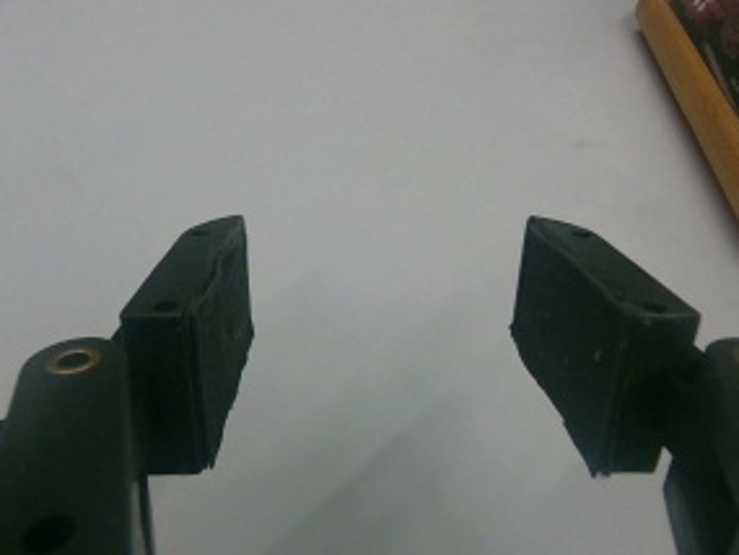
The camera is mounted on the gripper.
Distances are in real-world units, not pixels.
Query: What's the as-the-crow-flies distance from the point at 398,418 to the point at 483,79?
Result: 18.3cm
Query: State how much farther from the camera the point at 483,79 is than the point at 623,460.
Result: 18.9cm
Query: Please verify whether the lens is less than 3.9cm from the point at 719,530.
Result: no
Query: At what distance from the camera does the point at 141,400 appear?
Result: 7.8cm
